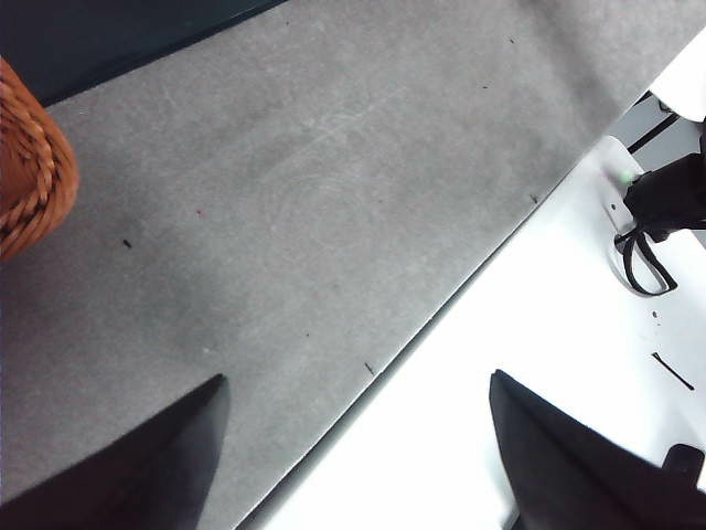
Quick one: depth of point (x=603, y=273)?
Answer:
About 442 mm.
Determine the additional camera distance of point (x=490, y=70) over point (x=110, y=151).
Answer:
About 169 mm.
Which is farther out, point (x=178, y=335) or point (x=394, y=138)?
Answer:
Point (x=394, y=138).
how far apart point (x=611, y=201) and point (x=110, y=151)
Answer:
About 423 mm.
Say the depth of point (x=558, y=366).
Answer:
About 389 mm.
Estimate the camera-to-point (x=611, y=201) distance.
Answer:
About 475 mm.
